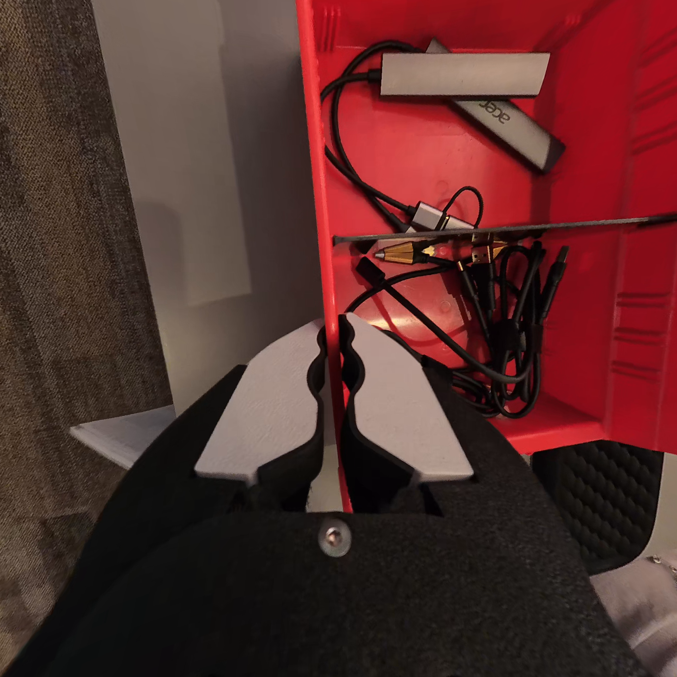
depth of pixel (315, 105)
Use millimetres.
About 100 millimetres
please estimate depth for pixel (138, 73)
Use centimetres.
About 17.1 centimetres
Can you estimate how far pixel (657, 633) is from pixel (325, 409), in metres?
About 0.374 metres
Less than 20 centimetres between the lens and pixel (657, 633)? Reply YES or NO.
NO
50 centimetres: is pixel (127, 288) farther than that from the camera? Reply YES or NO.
YES
